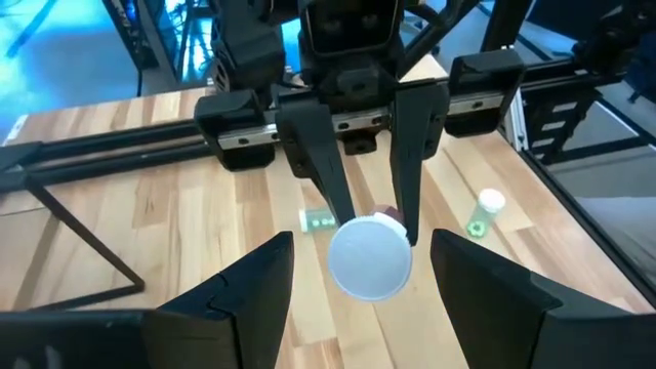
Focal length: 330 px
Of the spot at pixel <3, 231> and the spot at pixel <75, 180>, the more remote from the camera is the spot at pixel <75, 180>.
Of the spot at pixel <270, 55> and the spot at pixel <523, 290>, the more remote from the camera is the spot at pixel <270, 55>.
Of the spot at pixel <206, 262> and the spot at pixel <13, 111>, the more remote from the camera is the spot at pixel <13, 111>.
